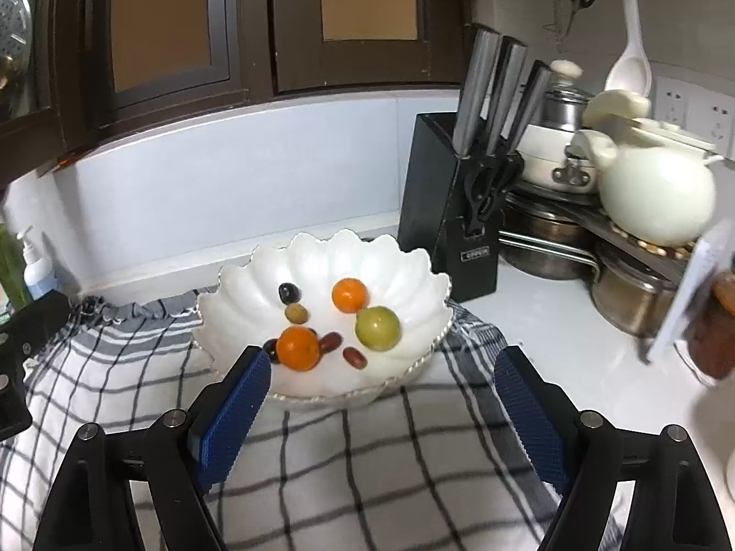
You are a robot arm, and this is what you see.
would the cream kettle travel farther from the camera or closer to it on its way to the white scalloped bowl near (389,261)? farther
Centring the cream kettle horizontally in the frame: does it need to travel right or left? left
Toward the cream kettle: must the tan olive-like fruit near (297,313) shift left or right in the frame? right
